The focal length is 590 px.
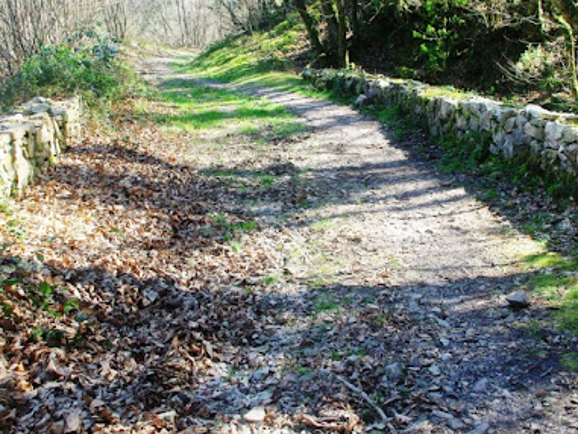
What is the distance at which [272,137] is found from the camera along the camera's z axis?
10836 millimetres

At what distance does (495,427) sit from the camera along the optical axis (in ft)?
11.3

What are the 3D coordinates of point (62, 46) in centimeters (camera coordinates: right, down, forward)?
(-463, -350, 1189)

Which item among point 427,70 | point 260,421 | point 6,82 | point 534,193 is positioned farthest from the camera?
point 427,70

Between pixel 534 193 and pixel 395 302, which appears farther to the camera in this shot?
pixel 534 193

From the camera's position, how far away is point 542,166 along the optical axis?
6.99 meters

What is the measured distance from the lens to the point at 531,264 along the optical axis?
17.2ft

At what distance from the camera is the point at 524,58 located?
581 inches

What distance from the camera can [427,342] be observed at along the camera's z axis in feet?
14.2

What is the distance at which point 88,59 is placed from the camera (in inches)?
479

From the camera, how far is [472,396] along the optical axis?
3.73 m

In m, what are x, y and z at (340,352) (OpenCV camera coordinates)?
(0.37, 0.97, 4.31)

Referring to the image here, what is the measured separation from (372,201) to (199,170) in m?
2.91

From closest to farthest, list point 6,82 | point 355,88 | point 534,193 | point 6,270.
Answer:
point 6,270 < point 534,193 < point 6,82 < point 355,88

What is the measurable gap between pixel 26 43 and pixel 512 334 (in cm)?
1160

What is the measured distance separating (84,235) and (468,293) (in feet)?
12.2

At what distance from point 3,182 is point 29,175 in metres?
1.05

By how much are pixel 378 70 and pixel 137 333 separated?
1556cm

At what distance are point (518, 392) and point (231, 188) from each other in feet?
16.7

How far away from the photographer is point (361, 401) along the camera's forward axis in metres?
3.79

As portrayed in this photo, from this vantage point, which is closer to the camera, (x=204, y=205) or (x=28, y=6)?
(x=204, y=205)

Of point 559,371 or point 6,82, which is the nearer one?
point 559,371

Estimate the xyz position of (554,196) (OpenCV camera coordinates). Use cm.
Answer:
(295, -23, 653)
